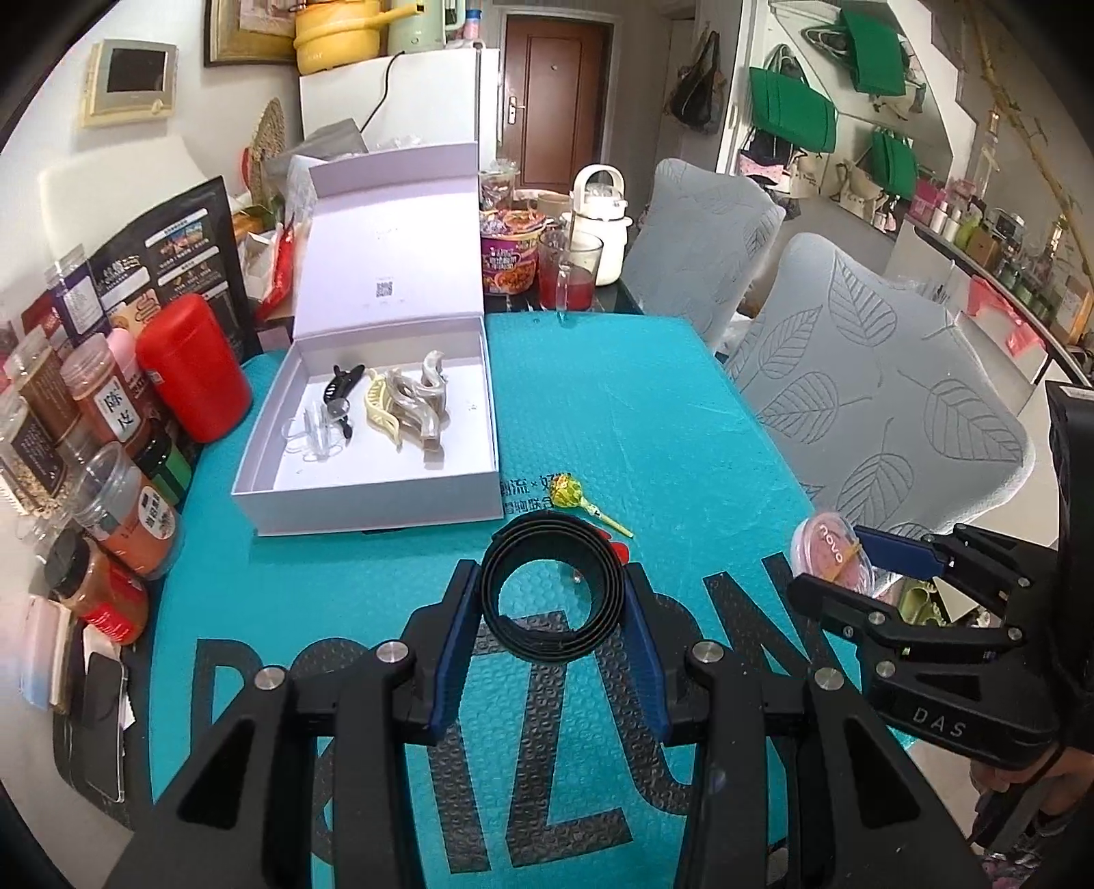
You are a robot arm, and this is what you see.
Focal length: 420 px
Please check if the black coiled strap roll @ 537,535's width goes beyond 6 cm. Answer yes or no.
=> No
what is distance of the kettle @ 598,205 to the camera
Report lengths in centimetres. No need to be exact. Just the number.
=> 53
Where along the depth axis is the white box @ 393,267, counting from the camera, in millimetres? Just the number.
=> 422
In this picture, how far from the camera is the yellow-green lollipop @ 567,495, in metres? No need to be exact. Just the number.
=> 0.33
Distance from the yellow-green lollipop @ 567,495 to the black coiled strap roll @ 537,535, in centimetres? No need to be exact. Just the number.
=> 22
